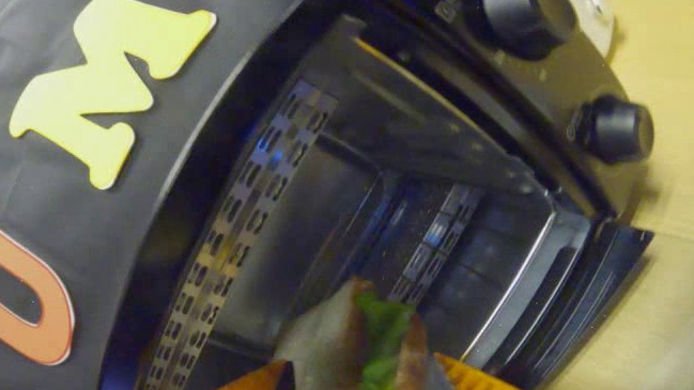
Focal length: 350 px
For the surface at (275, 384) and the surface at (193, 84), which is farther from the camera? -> The surface at (193, 84)
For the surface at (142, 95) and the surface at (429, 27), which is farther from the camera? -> The surface at (142, 95)
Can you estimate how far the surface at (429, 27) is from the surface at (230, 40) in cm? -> 48.4cm
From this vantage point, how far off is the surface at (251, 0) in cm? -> 46.4cm
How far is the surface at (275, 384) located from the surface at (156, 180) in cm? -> 45.2cm
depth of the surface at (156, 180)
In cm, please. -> 46.3cm
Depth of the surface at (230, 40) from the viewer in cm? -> 46.7cm
